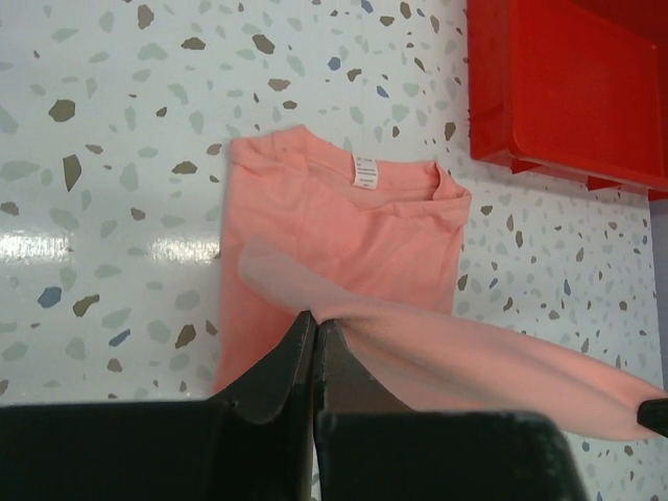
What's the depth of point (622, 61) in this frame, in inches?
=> 24.2 in
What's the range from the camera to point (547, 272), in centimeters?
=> 50.7 cm
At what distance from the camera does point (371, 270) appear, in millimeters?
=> 393 mm
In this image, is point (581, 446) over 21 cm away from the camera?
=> Yes
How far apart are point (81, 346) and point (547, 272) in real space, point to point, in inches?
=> 19.6 in
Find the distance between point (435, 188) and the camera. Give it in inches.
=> 17.0 in
